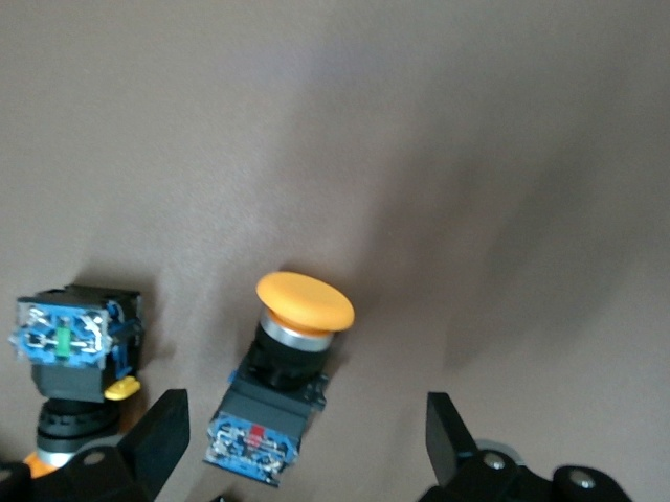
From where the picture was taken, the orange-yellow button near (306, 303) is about 14.4 centimeters away.
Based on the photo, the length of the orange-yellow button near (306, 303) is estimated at 3.7 centimeters.
